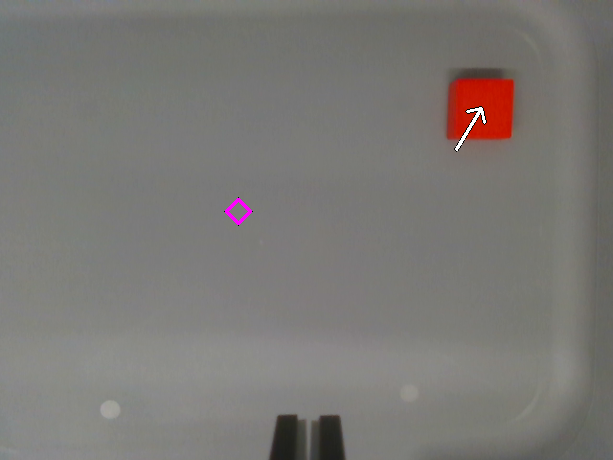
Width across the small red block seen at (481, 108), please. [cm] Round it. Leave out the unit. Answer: 5
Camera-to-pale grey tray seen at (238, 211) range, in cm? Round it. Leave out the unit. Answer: 46
